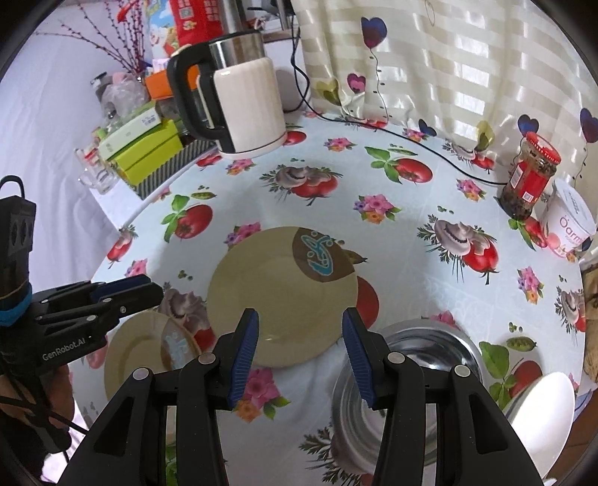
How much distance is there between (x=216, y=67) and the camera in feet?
0.850

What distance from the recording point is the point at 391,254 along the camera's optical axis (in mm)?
237

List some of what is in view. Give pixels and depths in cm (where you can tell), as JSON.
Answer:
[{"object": "electric kettle", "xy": [247, 108], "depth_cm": 31.7}, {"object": "red-lidded jar", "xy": [531, 176]}, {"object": "white dish", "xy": [546, 404]}, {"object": "flowered tablecloth", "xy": [392, 239], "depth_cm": 24.7}, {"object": "large tan plate", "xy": [277, 295], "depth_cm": 22.3}, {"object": "steel bowl", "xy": [422, 359], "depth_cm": 15.3}]

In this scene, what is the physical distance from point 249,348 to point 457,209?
1.025 ft

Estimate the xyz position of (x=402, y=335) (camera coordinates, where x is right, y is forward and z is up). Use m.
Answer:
(0.078, 0.153, -0.061)

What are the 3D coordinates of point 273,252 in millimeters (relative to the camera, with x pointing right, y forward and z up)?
(-26, 247, 2)

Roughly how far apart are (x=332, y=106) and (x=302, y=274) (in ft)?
1.322

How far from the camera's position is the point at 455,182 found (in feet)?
0.954

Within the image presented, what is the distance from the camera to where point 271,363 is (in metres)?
0.177

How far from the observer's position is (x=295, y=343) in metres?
0.188

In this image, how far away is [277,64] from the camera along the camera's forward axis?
0.414 metres

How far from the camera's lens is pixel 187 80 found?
22.9 centimetres

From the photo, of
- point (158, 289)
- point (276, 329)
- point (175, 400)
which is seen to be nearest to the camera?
point (175, 400)

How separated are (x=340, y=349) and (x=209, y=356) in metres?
0.145

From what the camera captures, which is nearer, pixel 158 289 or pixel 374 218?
pixel 158 289

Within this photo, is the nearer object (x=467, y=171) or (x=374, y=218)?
(x=374, y=218)

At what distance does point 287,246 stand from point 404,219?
0.149 metres

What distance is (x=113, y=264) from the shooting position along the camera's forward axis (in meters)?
0.300
